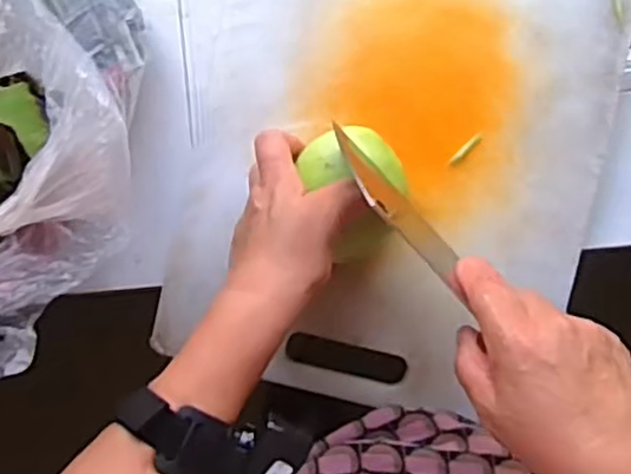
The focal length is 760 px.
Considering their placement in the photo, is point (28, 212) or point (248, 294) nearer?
point (28, 212)

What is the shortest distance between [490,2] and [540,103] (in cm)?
7.7

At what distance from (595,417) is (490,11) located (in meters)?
0.292

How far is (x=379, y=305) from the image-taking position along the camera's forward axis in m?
0.535

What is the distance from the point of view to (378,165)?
1.548ft

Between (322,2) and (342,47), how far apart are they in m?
0.035

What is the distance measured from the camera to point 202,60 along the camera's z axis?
0.551m

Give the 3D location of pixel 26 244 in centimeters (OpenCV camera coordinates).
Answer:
(-17.0, 0.4, 44.7)

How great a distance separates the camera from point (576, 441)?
351mm

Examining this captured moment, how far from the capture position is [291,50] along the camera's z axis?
0.531 meters

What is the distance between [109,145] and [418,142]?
220 mm

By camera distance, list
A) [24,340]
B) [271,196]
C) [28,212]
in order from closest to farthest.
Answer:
[28,212] < [24,340] < [271,196]

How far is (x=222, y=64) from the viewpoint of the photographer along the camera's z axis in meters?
0.543

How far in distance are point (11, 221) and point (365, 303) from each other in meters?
0.283

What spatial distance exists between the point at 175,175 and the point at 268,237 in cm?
13.5

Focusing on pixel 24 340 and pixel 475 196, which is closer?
pixel 24 340

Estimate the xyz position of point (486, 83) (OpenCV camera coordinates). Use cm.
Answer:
(11.6, -10.5, 52.0)

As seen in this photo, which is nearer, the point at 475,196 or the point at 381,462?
the point at 381,462

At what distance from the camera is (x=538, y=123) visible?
0.518 metres

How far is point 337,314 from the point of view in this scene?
536mm

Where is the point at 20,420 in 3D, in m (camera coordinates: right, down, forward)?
(-0.676, 0.420, 1.738)

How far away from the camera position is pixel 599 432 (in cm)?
35.1

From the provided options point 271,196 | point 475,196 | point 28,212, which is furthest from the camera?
point 475,196
